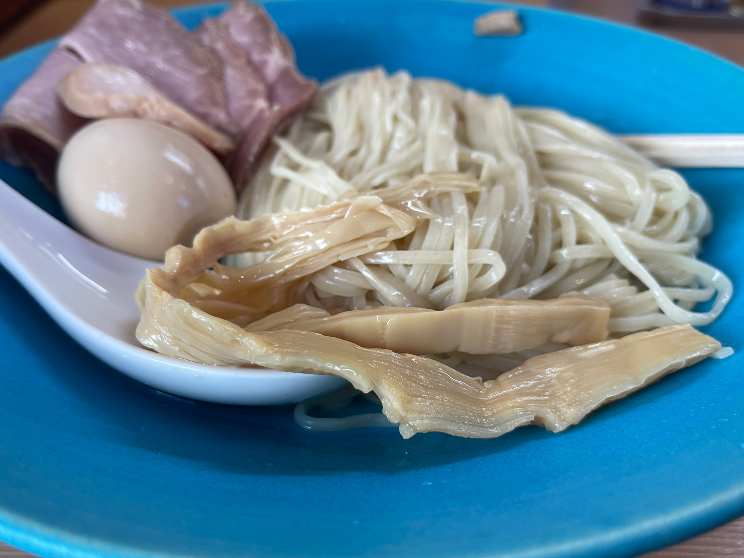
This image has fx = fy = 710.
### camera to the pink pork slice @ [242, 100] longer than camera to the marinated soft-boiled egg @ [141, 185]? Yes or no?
yes

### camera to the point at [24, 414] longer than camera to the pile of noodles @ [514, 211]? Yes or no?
no

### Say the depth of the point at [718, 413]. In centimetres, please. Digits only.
15.8

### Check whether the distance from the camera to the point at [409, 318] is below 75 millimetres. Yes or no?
no

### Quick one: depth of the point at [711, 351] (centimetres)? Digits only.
17.3

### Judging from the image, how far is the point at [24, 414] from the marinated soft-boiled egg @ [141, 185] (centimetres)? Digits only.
6.8

